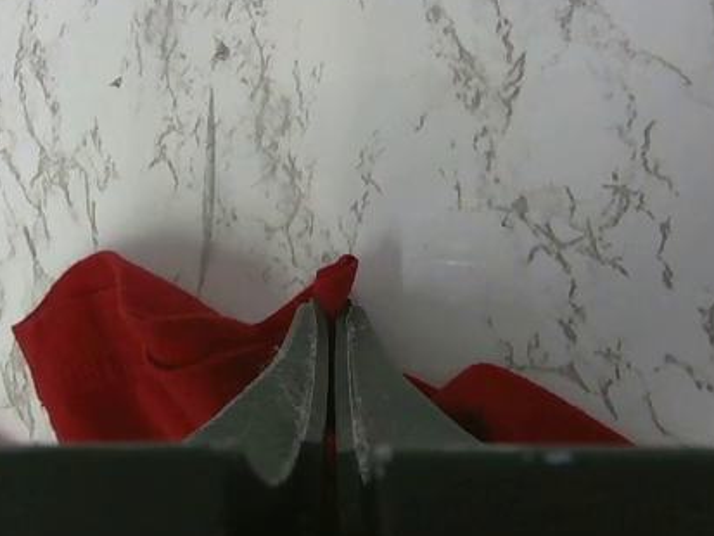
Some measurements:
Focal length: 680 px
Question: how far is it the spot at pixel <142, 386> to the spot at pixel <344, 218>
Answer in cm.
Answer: About 7.2 centimeters

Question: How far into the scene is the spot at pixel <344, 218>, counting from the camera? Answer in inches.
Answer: About 6.1 inches

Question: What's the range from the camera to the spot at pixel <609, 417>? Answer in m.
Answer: About 0.132 meters

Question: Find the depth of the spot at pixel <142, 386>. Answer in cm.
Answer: About 17.8 centimeters

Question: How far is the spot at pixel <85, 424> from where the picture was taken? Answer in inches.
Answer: About 7.3 inches

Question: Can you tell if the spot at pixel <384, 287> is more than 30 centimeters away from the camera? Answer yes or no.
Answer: No

